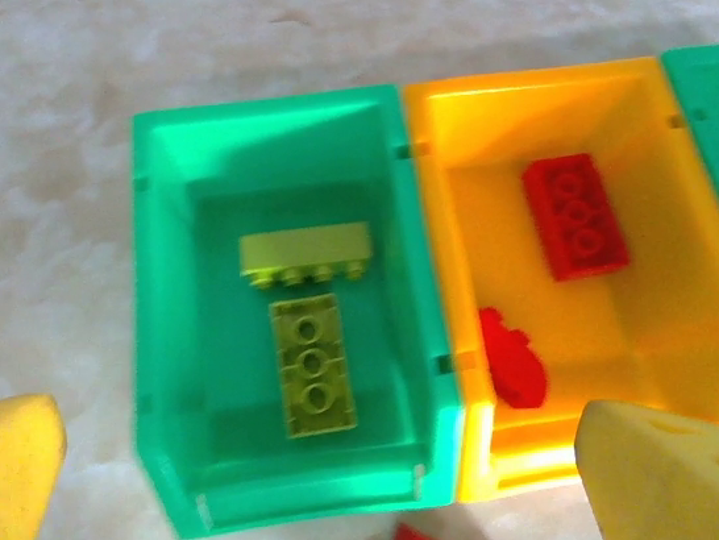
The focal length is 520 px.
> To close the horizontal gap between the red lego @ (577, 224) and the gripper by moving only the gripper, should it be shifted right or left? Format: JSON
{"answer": "right"}
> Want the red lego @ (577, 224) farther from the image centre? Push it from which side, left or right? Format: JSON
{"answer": "left"}
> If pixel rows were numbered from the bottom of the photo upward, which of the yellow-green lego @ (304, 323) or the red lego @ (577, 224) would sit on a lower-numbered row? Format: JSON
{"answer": "the yellow-green lego"}
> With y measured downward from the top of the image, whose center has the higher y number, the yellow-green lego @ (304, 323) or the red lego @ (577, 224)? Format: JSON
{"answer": "the yellow-green lego"}
